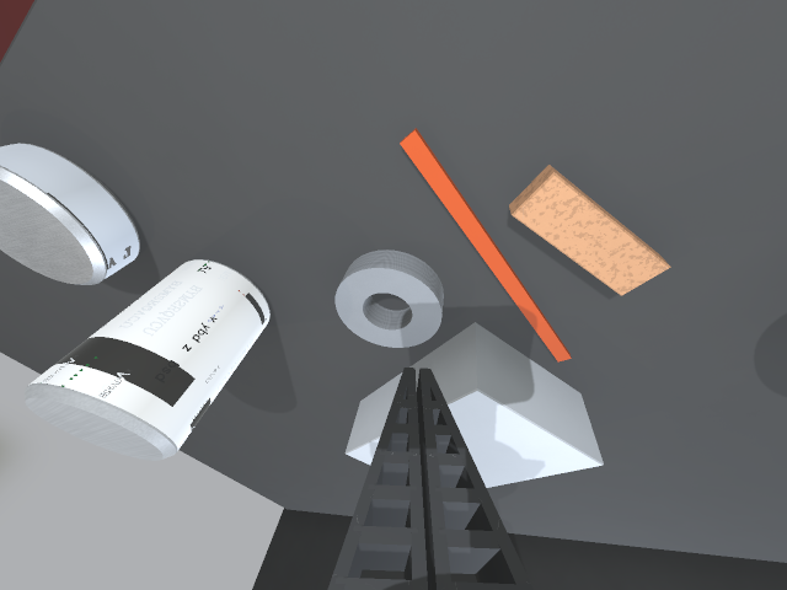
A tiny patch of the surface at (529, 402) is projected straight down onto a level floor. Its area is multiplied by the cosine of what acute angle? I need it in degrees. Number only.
90

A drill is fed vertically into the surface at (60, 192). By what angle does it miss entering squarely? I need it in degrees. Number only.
90

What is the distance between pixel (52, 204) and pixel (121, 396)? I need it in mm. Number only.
116

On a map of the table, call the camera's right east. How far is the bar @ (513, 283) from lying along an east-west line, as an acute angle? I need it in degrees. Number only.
50

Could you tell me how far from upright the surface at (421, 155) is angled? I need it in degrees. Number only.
89

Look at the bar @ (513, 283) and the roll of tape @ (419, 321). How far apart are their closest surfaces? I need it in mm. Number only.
30

